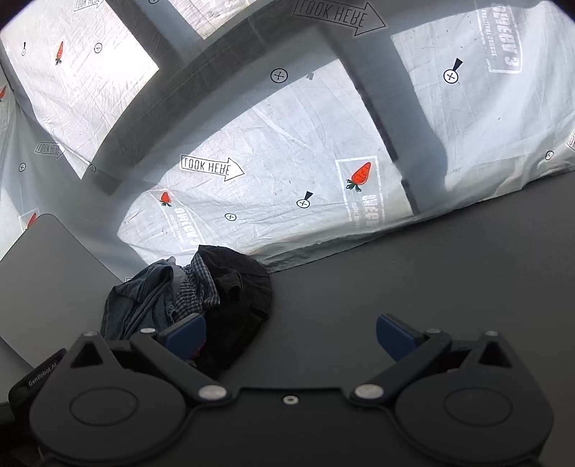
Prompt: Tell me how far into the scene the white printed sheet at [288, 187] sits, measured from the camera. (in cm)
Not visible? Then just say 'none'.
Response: 54

